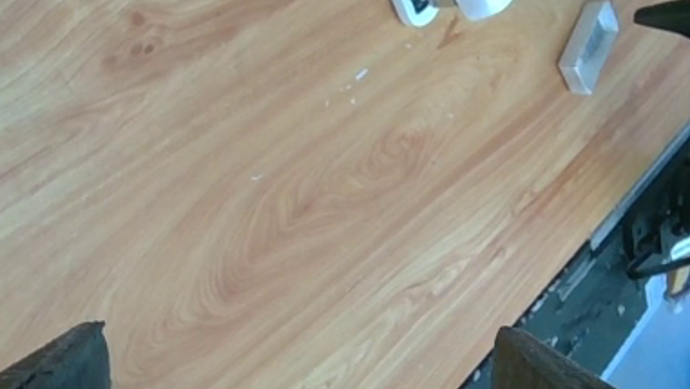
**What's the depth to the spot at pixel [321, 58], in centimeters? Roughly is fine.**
Approximately 36 centimeters

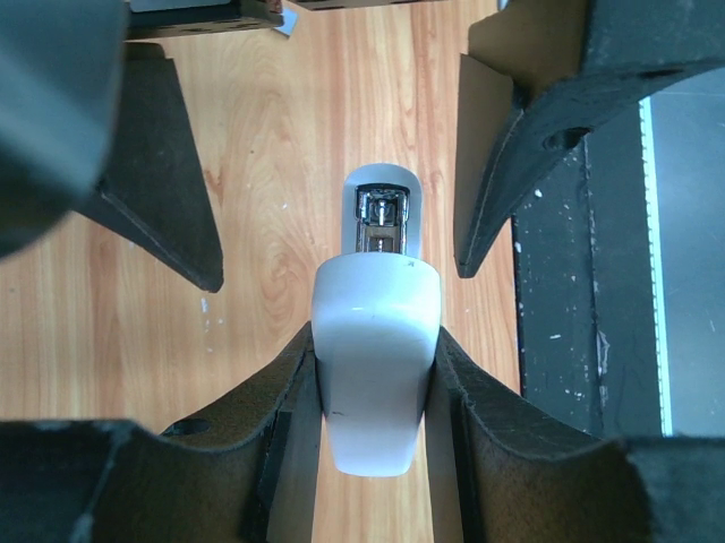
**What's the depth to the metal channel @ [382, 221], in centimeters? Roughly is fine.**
Approximately 15 centimeters

